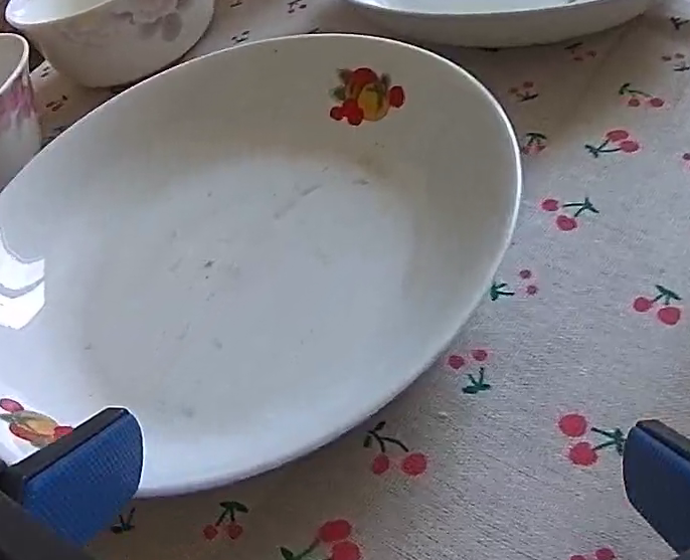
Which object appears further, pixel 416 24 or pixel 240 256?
pixel 416 24

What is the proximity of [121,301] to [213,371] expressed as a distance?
0.051 meters

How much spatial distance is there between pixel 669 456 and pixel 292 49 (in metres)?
0.207

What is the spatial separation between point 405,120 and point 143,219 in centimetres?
9.9

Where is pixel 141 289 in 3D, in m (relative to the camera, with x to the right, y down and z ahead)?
(-0.066, 0.003, 0.239)

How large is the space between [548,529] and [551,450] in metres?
0.020

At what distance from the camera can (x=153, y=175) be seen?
0.883 feet

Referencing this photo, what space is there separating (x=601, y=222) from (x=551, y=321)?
0.128ft

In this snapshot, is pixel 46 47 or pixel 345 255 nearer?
pixel 345 255

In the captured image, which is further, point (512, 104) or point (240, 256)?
point (512, 104)

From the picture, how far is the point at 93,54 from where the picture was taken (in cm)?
31.4

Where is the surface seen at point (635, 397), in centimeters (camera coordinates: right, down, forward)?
(7.1, 2.9, 17.4)

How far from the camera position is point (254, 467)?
150 mm

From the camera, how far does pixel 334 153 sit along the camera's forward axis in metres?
0.257

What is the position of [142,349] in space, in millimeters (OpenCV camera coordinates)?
(-62, 21, 222)

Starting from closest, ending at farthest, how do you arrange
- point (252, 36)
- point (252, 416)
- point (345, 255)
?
point (252, 416) < point (345, 255) < point (252, 36)

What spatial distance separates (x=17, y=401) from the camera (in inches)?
7.78

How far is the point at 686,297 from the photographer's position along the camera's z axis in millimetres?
188

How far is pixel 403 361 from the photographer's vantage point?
0.174 meters

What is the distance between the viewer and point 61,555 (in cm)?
7.1

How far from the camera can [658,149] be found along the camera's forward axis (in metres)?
0.227

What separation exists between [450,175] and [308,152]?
0.204ft

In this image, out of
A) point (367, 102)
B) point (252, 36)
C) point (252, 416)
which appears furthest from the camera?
point (252, 36)
